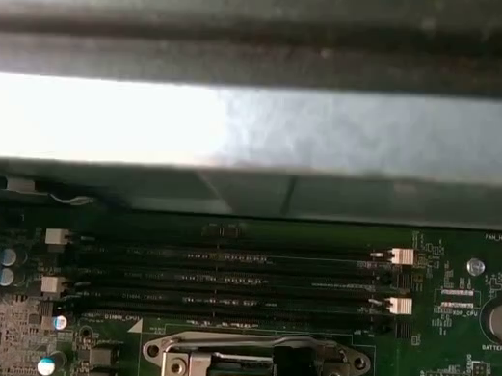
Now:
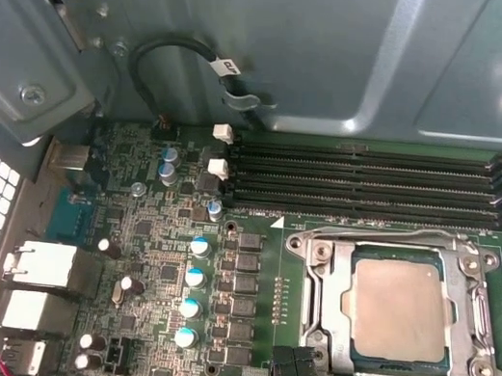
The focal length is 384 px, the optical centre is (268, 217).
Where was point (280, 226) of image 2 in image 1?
[138, 330]
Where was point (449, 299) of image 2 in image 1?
out of view
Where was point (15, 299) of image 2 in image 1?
out of view
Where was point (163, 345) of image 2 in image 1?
out of view
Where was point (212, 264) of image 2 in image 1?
out of view
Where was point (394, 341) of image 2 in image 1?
out of view
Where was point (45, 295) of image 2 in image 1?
out of view
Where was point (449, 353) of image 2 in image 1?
out of view
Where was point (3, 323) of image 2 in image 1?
out of view
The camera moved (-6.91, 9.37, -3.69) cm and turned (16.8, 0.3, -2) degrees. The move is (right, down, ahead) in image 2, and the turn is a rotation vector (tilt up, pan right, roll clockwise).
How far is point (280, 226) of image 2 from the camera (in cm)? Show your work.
In image 1: (138, 330)
Lens distortion: small
With the camera's turn undone = (138, 330) rotated by (-16.8, -0.3, 2) degrees = (110, 463)
Disparity in y = 463 - 226 = 237 px
Pixels from centre = 463 - 217 = 246 px
Depth = (focal length * move down - pixels from centre * move ahead) / disparity = (384 * 9.37 - 246 * (-3.69)) / 237 = (3598.08 - (-907.74)) / 237 = 4505.82 / 237 = 19.0 cm
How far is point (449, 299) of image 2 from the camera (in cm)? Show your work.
In image 1: out of view, so can't triangulate
Estimated depth ~ 17.0 cm
